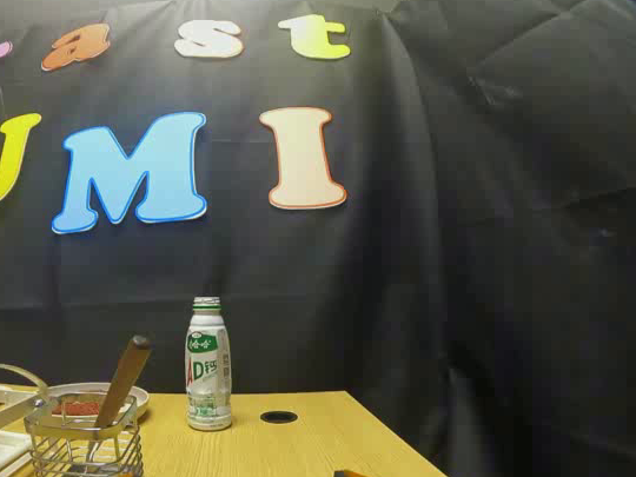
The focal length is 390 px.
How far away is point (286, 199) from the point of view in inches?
31.28

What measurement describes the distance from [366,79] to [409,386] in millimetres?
845

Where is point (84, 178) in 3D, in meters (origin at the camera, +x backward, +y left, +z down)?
(-0.732, 0.492, -0.180)

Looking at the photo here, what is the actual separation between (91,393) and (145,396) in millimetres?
94

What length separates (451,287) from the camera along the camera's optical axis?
2.538 feet

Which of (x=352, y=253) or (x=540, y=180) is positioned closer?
(x=540, y=180)

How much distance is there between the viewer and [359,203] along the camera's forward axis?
2.684ft

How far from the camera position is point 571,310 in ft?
1.743

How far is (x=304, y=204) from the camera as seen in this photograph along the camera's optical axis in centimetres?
79.9

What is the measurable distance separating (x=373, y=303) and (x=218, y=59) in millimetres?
783

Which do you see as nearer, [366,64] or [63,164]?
[63,164]

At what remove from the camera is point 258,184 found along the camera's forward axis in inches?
31.31

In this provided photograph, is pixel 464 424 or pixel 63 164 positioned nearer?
pixel 464 424

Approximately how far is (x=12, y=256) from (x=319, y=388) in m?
0.743

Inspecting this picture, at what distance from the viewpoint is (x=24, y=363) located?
1.950ft

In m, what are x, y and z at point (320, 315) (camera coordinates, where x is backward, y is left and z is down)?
(-0.742, -0.007, 0.170)

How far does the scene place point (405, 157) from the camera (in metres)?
0.858
